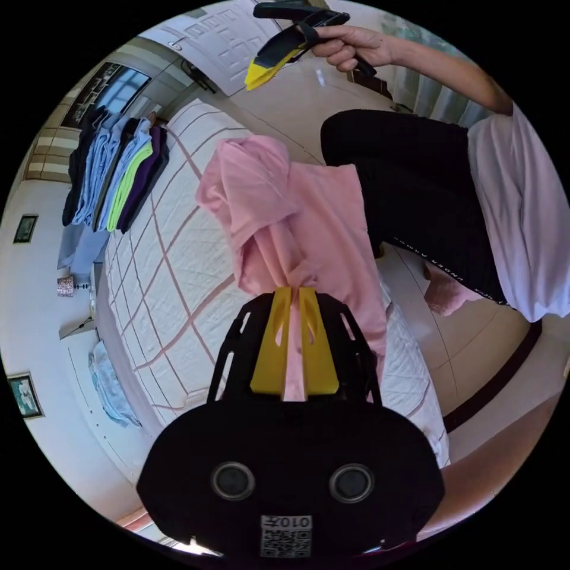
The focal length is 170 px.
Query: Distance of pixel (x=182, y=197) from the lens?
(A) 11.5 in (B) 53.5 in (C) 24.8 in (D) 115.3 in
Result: (A) 11.5 in
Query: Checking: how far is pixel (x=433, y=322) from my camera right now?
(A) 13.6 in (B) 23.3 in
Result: (B) 23.3 in
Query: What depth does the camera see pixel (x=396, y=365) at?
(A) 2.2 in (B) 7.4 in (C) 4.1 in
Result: (B) 7.4 in
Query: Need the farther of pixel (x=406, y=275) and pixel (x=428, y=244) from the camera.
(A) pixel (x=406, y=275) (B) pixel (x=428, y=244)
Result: (A) pixel (x=406, y=275)
